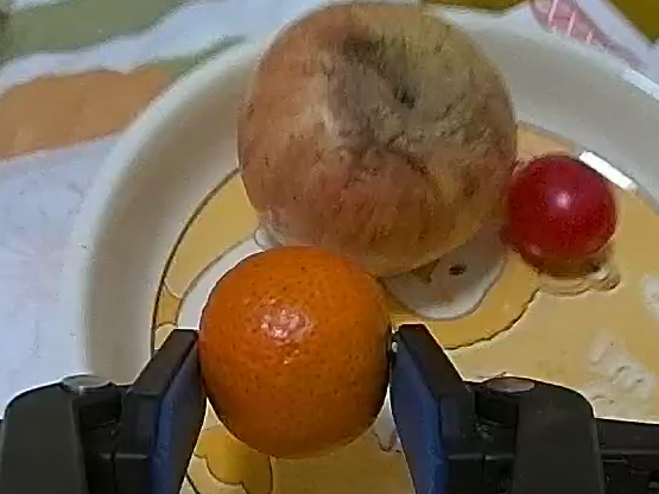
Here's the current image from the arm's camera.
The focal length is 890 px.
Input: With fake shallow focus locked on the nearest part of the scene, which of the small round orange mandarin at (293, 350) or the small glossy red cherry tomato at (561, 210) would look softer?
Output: the small glossy red cherry tomato
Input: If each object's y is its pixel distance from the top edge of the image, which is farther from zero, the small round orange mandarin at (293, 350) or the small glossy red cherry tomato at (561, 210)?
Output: the small round orange mandarin
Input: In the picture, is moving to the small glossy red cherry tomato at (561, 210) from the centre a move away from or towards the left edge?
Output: away from
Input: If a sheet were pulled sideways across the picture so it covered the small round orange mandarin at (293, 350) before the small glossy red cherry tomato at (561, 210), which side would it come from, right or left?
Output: left
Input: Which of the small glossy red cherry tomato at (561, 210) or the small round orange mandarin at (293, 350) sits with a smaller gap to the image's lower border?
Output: the small round orange mandarin
